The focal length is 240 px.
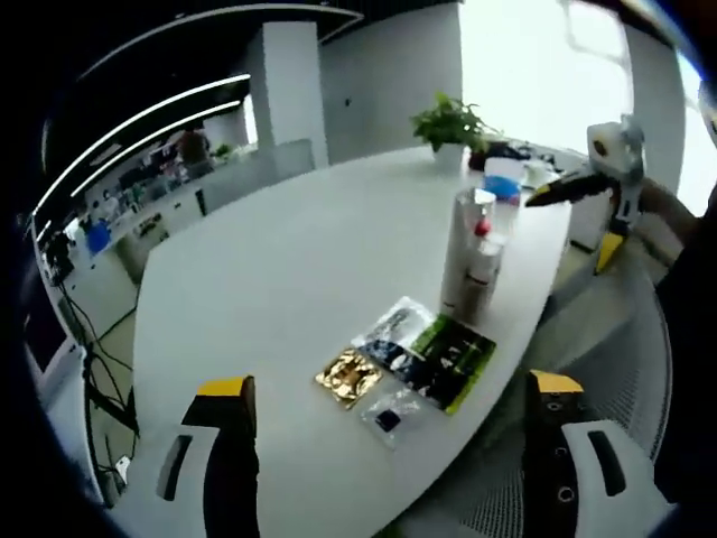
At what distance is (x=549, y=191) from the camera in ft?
0.83

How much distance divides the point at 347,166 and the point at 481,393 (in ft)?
3.90

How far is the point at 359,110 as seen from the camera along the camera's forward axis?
8.242 feet

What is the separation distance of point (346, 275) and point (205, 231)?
0.65m

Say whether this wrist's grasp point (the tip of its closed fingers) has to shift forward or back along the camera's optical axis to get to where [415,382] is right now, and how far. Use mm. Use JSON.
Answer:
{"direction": "forward", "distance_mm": 130}

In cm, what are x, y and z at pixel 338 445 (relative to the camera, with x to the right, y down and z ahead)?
(-4.5, 17.7, 20.0)

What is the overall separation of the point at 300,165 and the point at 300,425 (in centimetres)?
205.5

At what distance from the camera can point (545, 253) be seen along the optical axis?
1.436 feet

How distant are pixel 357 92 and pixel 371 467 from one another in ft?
10.97

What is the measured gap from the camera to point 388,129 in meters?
2.50

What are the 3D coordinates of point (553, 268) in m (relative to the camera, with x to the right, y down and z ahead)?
(0.355, -0.016, 0.396)

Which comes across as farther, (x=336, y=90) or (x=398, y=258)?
(x=336, y=90)

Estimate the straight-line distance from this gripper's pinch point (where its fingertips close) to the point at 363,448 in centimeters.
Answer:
14.7

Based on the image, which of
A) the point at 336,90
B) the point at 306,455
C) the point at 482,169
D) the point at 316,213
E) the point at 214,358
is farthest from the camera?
the point at 336,90

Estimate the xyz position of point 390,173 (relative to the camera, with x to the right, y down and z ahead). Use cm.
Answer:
(3.8, -44.7, 96.7)

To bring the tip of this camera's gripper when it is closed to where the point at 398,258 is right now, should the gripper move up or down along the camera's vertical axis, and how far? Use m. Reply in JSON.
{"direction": "up", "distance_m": 0.084}

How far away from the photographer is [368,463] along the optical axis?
18.3 cm

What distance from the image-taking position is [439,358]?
0.909ft

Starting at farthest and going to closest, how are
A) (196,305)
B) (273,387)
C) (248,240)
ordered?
(248,240) → (196,305) → (273,387)

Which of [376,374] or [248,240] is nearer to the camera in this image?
[376,374]

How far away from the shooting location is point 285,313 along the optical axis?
0.36 meters

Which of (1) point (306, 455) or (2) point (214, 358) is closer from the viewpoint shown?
(1) point (306, 455)

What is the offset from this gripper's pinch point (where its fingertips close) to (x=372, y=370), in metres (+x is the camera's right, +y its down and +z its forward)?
(-0.009, 0.064, 0.149)

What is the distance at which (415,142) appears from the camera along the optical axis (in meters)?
2.43

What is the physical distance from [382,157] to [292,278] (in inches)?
44.70

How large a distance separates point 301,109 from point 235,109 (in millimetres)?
2938

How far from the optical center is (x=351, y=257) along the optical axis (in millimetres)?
467
